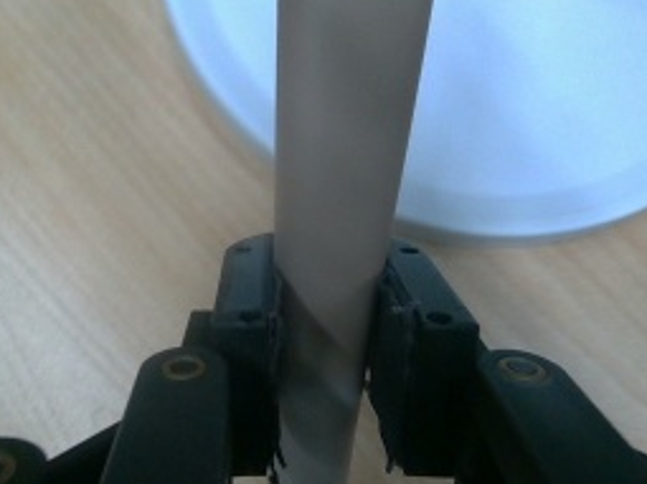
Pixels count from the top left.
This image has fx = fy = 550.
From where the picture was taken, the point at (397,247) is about 4 in away.
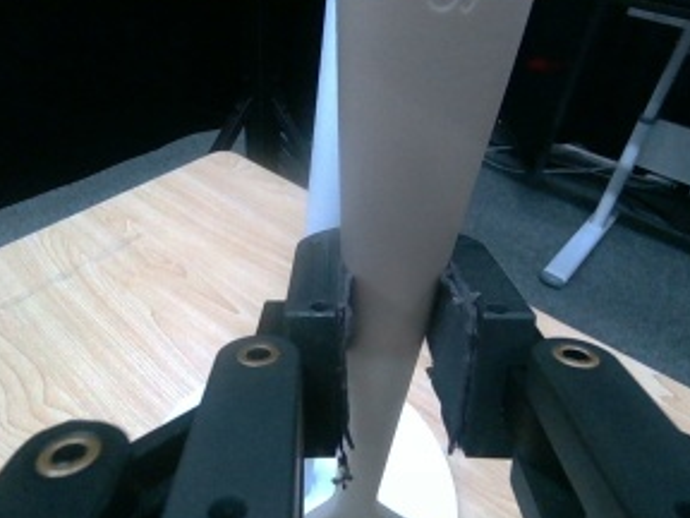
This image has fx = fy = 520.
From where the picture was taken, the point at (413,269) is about 3 in away.
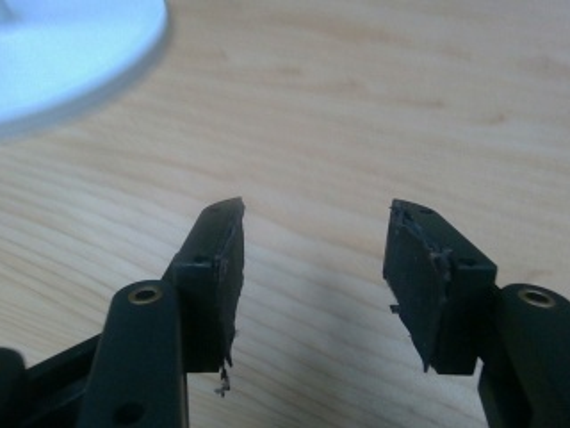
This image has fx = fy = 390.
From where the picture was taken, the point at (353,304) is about 6 in away.
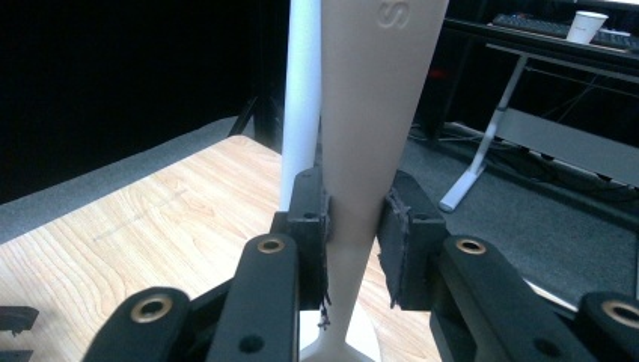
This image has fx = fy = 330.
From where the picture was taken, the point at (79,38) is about 44 in away.
